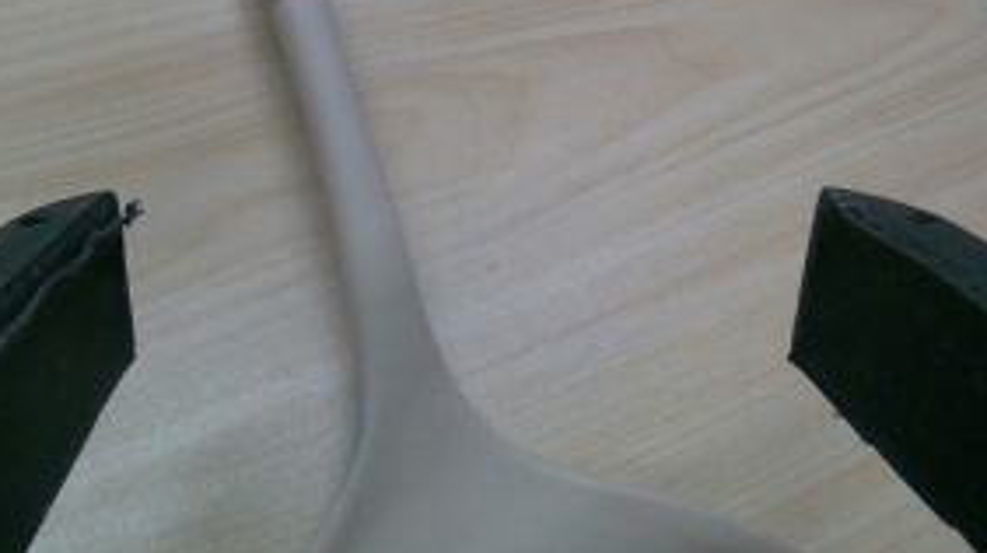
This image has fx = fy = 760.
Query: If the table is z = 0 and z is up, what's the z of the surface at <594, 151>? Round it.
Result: 0 centimeters.
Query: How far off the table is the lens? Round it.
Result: 15 centimeters.
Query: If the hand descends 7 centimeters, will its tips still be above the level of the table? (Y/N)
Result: N.
